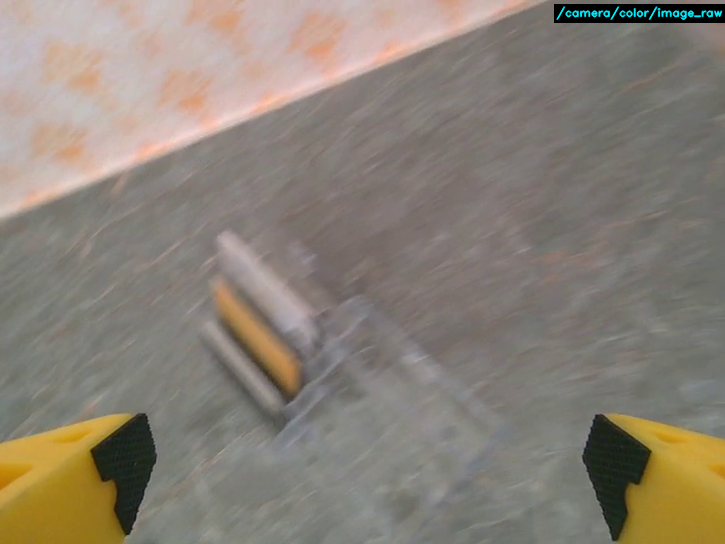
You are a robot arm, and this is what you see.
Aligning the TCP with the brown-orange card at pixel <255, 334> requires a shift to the left.
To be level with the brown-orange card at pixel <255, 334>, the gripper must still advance 166 millimetres.
